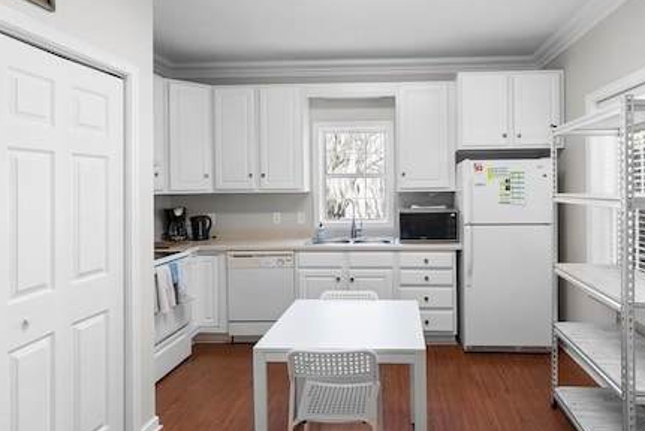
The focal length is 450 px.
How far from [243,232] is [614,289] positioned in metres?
3.61

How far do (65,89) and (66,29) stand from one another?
0.26m

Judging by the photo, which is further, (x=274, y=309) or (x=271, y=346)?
(x=274, y=309)

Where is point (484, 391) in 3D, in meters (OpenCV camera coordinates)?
(1.14, 1.23, 3.09)

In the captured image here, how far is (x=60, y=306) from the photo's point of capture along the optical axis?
2.17m

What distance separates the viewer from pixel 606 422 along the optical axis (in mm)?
2352

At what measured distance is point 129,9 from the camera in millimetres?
2592

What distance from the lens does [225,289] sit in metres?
4.34

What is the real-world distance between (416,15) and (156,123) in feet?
8.08

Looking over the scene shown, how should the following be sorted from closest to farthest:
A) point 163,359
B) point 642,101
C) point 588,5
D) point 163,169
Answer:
point 642,101 < point 588,5 < point 163,359 < point 163,169

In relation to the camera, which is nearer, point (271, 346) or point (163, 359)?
point (271, 346)

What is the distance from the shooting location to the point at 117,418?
2.58m

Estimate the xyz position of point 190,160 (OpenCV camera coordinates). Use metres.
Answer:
(-1.23, -0.53, 4.52)

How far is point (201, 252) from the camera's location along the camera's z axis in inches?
170

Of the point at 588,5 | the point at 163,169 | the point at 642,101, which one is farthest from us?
the point at 163,169

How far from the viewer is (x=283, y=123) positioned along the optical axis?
4489 millimetres

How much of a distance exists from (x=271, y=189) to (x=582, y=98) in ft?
9.53

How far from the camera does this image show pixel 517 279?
12.2 ft

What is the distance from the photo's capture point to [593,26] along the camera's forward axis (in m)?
3.09

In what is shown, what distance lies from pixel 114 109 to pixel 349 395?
1865 millimetres

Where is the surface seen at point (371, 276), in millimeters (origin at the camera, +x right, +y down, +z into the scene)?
(463, 547, 4085)

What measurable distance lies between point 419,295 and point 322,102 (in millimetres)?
2226

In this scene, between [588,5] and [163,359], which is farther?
[163,359]
